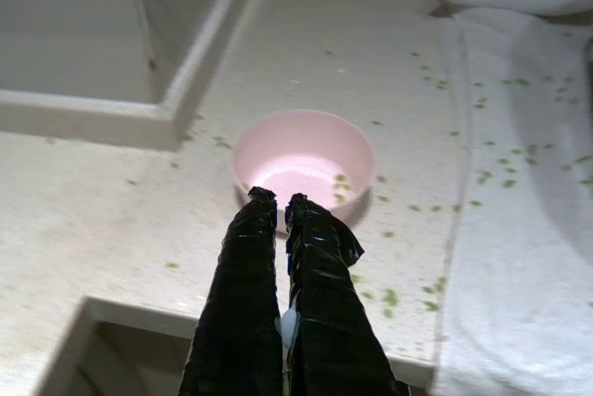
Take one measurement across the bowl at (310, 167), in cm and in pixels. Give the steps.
Real size ≈ 12.3 cm
Opposite edges: (235, 177), (374, 160)
Apparent size = √((374 − 235)² + (177 − 160)²) = 140 px
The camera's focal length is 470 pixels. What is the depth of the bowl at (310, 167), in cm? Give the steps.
Distance from the camera = focal length × real size / apparent size = 470 × 12.3 / 140 = 41.3 cm
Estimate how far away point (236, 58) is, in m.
0.579
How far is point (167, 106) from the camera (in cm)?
45.3
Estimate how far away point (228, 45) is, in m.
0.597
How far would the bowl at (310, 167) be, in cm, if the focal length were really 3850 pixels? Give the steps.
Distance from the camera = focal length × real size / apparent size = 3850 × 12.3 / 140 = 338.2 cm
